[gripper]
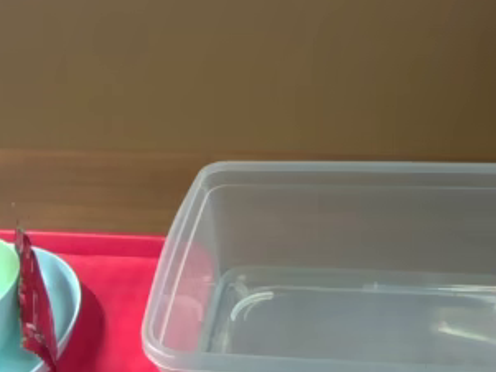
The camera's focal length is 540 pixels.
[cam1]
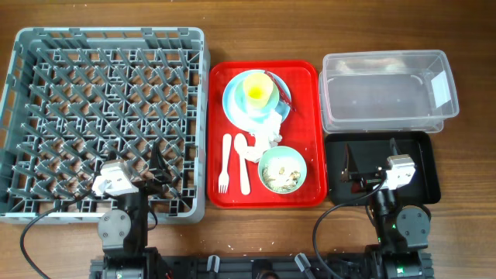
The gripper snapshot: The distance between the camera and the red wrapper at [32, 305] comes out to 31.4cm.
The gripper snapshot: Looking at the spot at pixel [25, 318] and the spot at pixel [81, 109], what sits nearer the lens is the spot at pixel [25, 318].
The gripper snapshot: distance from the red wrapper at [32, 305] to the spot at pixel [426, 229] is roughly 25.8cm
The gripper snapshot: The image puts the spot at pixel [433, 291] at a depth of 38.4cm.
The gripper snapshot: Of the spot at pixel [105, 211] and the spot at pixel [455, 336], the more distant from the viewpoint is the spot at pixel [105, 211].
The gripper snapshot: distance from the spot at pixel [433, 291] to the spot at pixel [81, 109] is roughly 43.2cm
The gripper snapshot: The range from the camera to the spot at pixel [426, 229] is 37.0cm.
